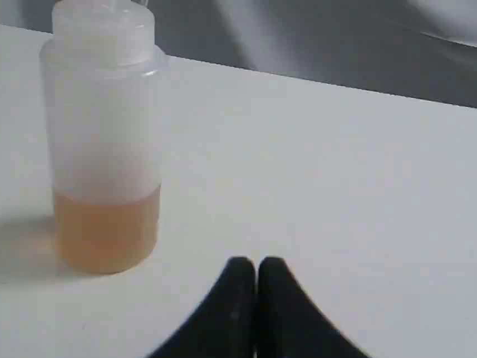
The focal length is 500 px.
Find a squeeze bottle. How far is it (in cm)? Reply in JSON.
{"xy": [103, 155], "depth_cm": 29.5}
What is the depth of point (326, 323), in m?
0.09
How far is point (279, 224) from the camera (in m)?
0.42
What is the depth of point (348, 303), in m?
0.37
